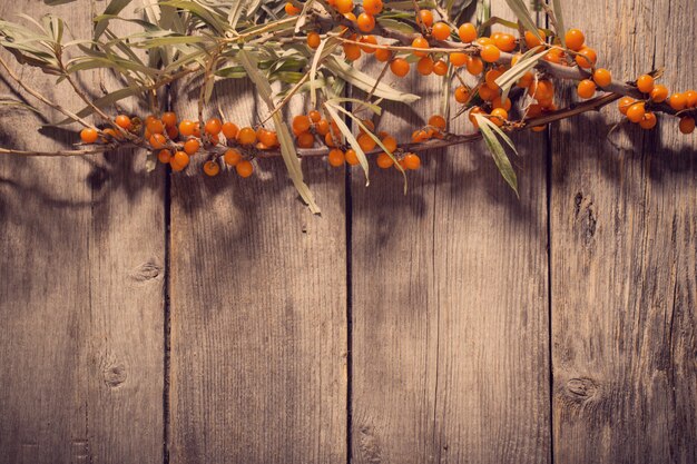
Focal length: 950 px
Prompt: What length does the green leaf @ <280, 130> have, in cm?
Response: about 8.1 centimetres

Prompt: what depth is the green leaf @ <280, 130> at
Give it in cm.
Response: about 42.6 centimetres

